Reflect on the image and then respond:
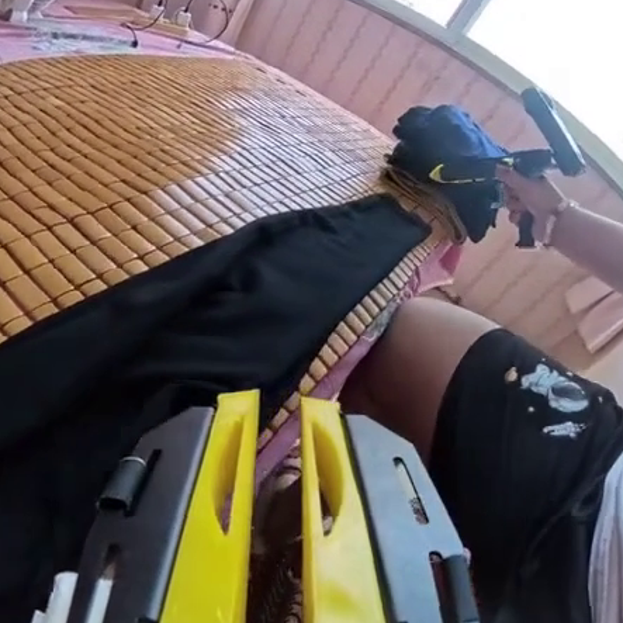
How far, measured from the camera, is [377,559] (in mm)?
67

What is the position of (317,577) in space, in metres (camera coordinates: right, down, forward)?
(0.002, 0.049, 0.062)

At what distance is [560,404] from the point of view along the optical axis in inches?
13.09

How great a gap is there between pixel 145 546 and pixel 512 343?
441mm

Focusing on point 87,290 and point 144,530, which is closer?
point 144,530

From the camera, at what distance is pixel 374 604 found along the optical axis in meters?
0.057

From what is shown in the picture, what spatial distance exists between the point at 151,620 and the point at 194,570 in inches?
0.51

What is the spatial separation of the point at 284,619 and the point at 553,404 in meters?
0.370

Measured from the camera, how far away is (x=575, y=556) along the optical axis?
19.5cm

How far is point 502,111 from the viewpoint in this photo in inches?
60.47

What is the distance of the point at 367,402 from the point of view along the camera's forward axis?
52.5 cm

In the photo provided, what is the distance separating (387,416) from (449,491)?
15.5 centimetres

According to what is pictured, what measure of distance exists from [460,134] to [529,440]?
0.671m

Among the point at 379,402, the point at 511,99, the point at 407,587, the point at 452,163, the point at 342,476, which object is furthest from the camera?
the point at 511,99

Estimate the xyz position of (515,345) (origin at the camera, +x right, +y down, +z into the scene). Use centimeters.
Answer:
(23.1, 3.0, 41.6)

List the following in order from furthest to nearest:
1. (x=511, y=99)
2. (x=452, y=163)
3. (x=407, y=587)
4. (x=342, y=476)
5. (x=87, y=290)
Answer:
(x=511, y=99) → (x=452, y=163) → (x=87, y=290) → (x=342, y=476) → (x=407, y=587)

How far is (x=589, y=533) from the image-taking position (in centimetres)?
20.3

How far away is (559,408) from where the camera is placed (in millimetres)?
329

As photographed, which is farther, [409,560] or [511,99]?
[511,99]

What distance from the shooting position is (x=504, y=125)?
1557mm

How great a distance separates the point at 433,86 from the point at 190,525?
6.548ft

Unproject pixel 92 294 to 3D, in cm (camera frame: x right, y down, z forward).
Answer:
(-17.9, -2.0, 29.7)

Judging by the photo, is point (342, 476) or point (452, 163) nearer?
point (342, 476)
